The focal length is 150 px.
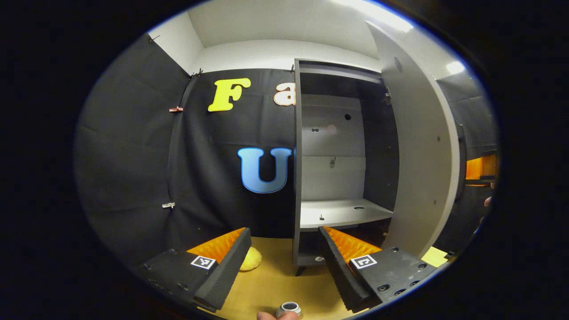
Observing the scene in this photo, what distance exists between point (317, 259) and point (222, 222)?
2.183 feet

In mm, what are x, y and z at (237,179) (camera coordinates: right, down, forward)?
(-277, 122, 826)

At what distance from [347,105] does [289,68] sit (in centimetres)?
60.9

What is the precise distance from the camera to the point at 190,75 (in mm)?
795

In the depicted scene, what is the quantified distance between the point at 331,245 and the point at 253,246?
0.80 metres

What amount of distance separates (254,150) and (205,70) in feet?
3.15

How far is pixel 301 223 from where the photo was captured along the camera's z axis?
1.319ft

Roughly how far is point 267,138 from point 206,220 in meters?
0.75

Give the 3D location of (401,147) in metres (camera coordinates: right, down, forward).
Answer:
(0.422, -0.056, 0.376)

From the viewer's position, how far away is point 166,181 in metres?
0.69

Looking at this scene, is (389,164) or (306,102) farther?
(306,102)

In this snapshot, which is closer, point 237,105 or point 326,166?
point 326,166

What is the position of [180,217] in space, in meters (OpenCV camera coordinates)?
(-0.727, 0.450, 0.741)

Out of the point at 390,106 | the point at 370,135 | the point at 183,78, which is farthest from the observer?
the point at 183,78

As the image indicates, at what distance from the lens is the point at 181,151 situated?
2.569 ft

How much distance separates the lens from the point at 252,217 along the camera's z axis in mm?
823

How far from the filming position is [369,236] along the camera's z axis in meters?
0.49

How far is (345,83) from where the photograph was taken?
0.49 metres

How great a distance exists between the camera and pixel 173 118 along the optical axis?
74.6 cm

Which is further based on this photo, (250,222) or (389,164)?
(250,222)

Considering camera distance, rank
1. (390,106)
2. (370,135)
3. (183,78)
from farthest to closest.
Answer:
(183,78)
(370,135)
(390,106)

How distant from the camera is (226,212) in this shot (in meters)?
0.81

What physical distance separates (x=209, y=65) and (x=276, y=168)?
119.4 centimetres
